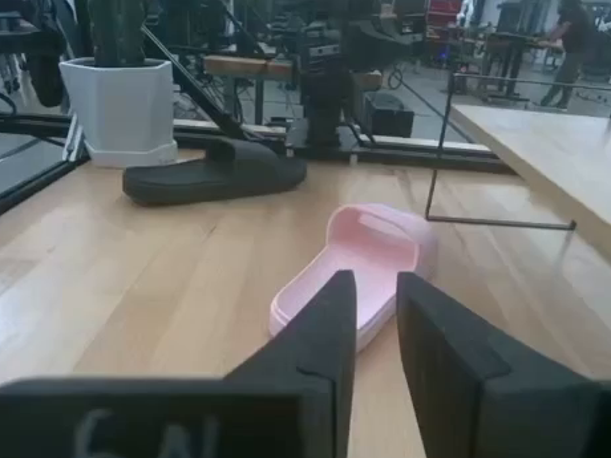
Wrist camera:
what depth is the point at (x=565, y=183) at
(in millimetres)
255
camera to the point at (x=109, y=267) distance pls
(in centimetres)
41.8
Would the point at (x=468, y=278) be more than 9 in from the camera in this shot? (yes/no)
yes
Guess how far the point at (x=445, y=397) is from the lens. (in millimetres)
71
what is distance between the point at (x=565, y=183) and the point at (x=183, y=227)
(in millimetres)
384
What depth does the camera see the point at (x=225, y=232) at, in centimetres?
48.9
